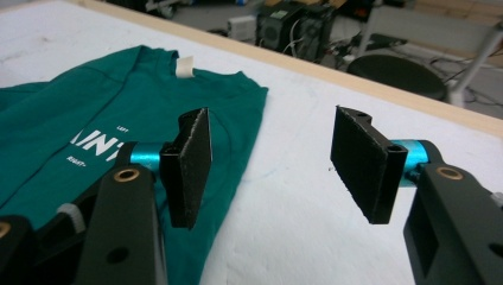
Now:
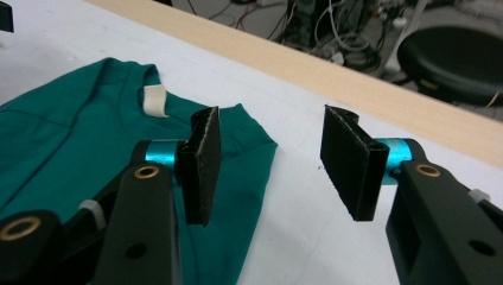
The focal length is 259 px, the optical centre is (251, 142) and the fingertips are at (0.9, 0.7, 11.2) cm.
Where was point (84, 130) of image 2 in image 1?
[134, 85]
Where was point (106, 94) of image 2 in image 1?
[144, 67]
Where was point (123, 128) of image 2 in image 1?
[163, 84]
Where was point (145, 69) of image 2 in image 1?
[171, 52]
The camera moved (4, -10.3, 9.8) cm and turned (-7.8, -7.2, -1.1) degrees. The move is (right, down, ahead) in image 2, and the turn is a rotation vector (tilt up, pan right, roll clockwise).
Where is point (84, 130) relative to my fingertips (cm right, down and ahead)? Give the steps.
Match in image 1: (134, 85)
Lens distortion: small
With the camera's turn undone = (134, 85) rotated by (7.8, 7.2, 1.1) degrees = (169, 48)
Shift in x = 169 - 84 = 85 px
Pixels from centre = 169 - 251 = -82 px
Depth = (focal length · move right - pixels from centre · move ahead) / shift = (259 · 4 - (-82) · 9.8) / 85 = (1036 - (-803.6)) / 85 = 1839.6 / 85 = 21.6 cm
Right of the camera = (x - centre x) · depth / focal length = (84 - 251) · 21.6 / 259 = -13.9 cm
Down from the camera = (y - centre y) · depth / focal length = (130 - 142) · 21.6 / 259 = -1.0 cm
From the fingertips = (right, down, depth) - fingertips = (-13.9, -1.0, 21.6) - (0.9, 0.7, 11.2) = (-14.8, -1.7, 10.4) cm
Between the fingers? no
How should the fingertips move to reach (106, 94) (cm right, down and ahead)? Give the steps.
Match in image 1: (144, 67)
Lens distortion: small
With the camera's turn undone = (144, 67) rotated by (7.8, 7.2, 1.1) degrees = (178, 29)
Shift in x = 178 - 106 = 72 px
Pixels from centre = 178 - 251 = -73 px
Depth = (focal length · move right - pixels from centre · move ahead) / shift = (259 · 4 - (-73) · 9.8) / 72 = (1036 - (-715.4)) / 72 = 1751.4 / 72 = 24.3 cm
Right of the camera = (x - centre x) · depth / focal length = (106 - 251) · 24.3 / 259 = -13.6 cm
Down from the camera = (y - centre y) · depth / focal length = (94 - 142) · 24.3 / 259 = -4.5 cm
From the fingertips = (right, down, depth) - fingertips = (-13.6, -4.5, 24.3) - (0.9, 0.7, 11.2) = (-14.5, -5.2, 13.1) cm
Between the fingers? no
